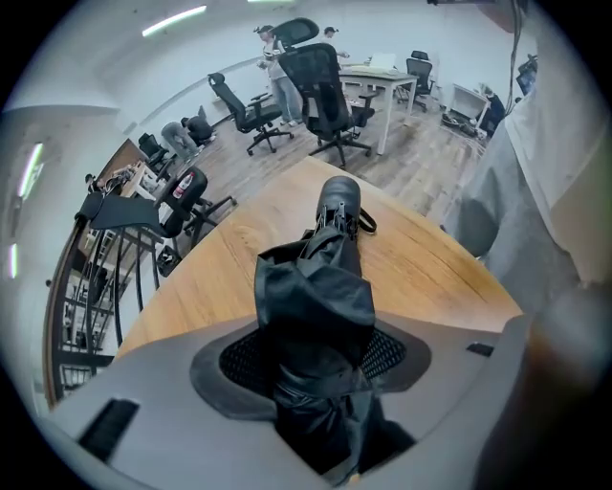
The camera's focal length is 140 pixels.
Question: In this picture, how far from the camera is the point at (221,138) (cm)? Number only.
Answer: 252

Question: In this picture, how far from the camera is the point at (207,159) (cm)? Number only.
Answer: 215

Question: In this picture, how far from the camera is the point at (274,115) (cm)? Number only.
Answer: 138

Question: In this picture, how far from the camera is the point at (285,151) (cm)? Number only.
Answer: 166

